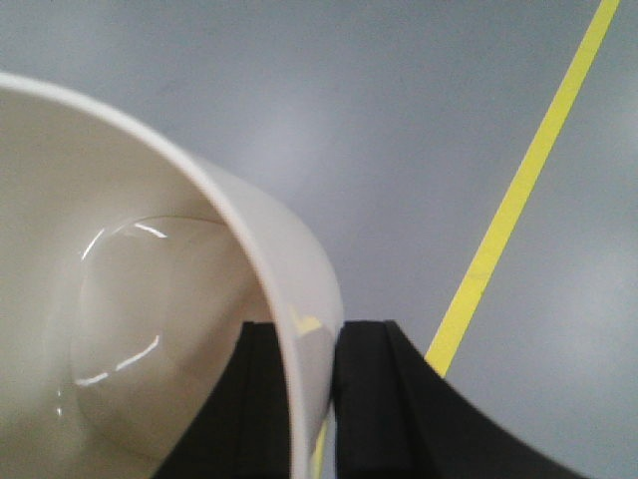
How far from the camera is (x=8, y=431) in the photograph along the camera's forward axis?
0.491 ft

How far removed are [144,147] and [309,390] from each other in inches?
3.23

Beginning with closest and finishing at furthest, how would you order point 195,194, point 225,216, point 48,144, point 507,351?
1. point 225,216
2. point 48,144
3. point 195,194
4. point 507,351

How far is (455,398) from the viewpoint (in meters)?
0.082

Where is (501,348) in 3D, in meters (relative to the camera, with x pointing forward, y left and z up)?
(1.112, -0.411, -0.280)

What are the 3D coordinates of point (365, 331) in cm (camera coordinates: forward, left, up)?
(10.7, -1.0, -2.3)

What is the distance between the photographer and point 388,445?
3.05 inches

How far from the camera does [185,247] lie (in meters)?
0.174

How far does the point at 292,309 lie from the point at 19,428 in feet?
0.388

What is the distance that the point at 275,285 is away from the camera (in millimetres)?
84

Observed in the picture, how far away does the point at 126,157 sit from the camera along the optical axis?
0.456ft

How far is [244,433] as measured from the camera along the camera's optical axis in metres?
0.076

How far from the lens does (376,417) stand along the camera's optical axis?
0.274ft

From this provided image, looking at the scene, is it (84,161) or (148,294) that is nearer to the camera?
(84,161)

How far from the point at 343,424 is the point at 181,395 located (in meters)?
0.103

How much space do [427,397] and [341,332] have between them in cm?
3.1

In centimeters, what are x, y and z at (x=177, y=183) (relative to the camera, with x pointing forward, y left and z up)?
(15.3, 4.4, 1.3)

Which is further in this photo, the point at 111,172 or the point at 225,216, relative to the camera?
the point at 111,172

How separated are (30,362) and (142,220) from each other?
5.7cm

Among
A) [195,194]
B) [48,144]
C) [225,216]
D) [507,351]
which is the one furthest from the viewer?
[507,351]

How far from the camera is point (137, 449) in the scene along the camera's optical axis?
0.165 meters

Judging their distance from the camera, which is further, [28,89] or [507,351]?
[507,351]

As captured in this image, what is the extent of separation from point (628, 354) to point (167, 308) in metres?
1.231
